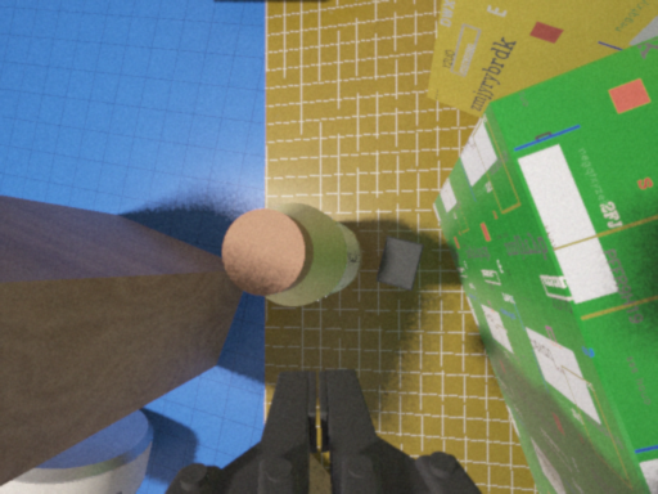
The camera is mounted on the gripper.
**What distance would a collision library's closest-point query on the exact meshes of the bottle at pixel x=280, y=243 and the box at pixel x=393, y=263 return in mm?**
14 millimeters

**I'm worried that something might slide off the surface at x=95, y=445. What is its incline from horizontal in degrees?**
90°

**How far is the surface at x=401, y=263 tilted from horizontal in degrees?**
0°

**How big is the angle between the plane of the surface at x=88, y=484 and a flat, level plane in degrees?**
53°

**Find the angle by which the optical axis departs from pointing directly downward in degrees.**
12°

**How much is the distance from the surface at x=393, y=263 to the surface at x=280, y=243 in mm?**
63 millimeters

